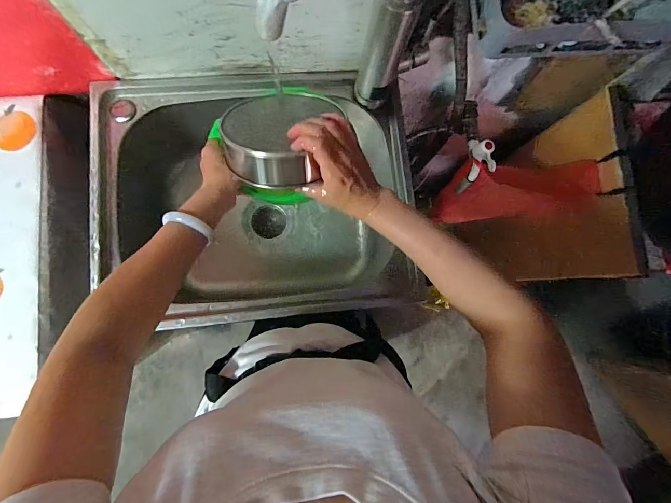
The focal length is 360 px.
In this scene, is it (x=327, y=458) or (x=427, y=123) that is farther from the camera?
(x=427, y=123)

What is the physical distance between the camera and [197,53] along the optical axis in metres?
0.515

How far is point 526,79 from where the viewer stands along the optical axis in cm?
67.0

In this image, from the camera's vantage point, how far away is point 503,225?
0.814 m

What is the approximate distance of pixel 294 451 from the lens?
243 millimetres

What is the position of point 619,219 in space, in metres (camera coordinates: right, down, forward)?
(0.504, -0.058, 0.636)

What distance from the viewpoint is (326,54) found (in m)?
0.538

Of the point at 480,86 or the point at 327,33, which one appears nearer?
the point at 327,33

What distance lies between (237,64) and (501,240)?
0.655 metres

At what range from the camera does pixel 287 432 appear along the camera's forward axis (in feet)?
0.835

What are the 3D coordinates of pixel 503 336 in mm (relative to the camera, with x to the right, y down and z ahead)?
(156, 79, 332)

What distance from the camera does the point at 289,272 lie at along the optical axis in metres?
0.744

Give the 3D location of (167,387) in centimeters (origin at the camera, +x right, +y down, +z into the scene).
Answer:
(-56.3, 45.7, 119.9)

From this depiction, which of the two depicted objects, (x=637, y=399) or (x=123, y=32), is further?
(x=637, y=399)

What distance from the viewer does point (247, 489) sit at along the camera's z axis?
0.730ft

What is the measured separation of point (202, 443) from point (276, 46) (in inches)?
20.38

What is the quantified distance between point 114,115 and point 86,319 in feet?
1.278

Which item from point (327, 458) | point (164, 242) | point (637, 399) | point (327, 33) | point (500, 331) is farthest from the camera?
point (637, 399)

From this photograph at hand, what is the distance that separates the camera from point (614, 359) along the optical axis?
1151 mm

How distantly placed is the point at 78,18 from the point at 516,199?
0.809 meters

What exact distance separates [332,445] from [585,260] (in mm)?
688

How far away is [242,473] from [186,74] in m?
0.568

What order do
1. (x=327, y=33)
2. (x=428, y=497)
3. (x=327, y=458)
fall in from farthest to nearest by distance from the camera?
(x=327, y=33) > (x=327, y=458) > (x=428, y=497)
